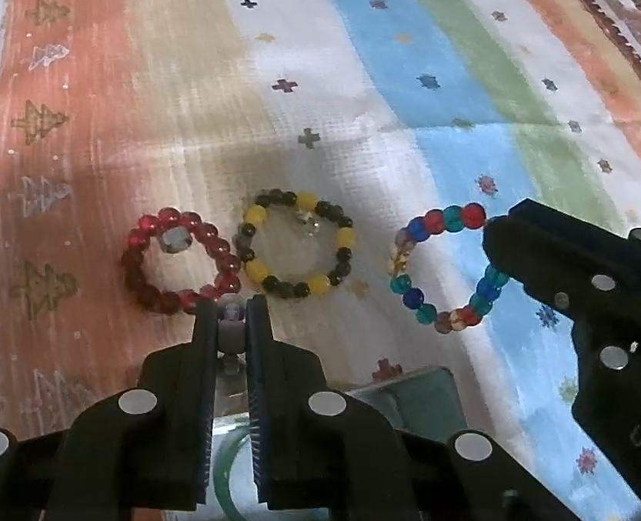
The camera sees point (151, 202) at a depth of 28.7 centimeters.
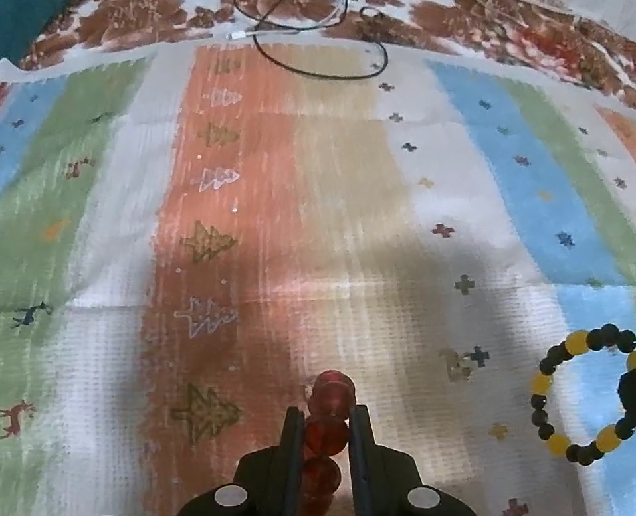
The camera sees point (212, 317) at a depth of 26.7 centimeters.
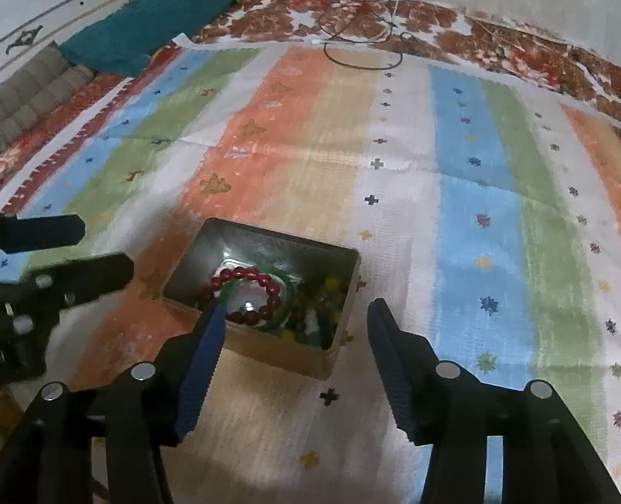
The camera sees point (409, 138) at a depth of 44.6 centimeters.
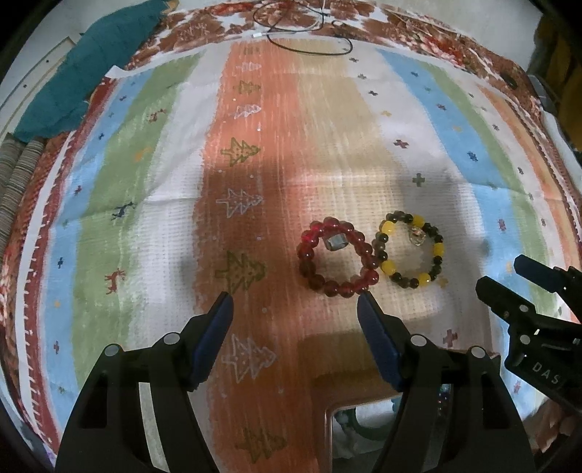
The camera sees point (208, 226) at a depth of 19.2 centimeters.
